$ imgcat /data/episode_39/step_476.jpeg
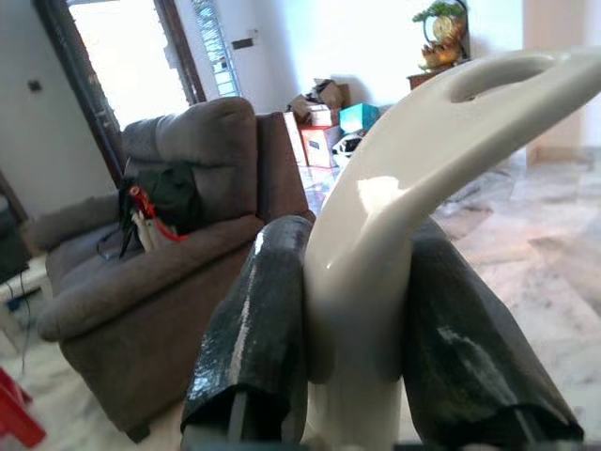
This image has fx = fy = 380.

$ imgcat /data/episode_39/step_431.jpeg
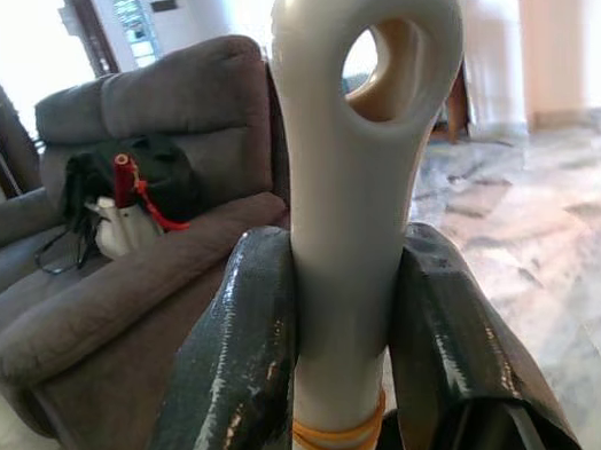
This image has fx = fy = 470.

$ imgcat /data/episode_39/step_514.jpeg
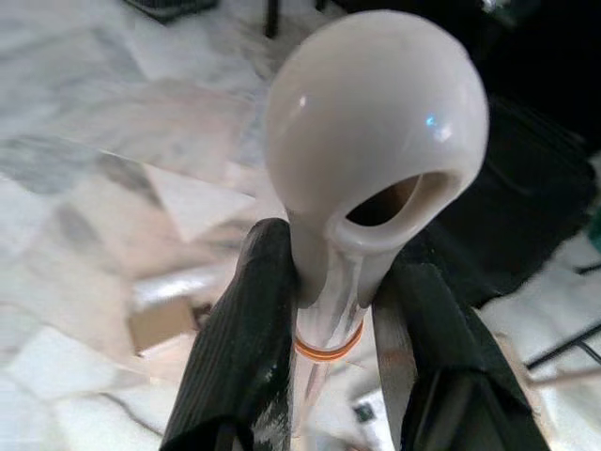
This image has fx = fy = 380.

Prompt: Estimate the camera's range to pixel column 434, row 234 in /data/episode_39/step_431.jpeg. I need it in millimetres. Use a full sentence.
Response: The scene depth at pixel column 434, row 234 in /data/episode_39/step_431.jpeg is 91 mm.

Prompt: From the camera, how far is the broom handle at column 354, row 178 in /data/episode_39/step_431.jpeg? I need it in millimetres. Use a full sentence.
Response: The photo places the broom handle at column 354, row 178 in /data/episode_39/step_431.jpeg at a depth of 69 mm.

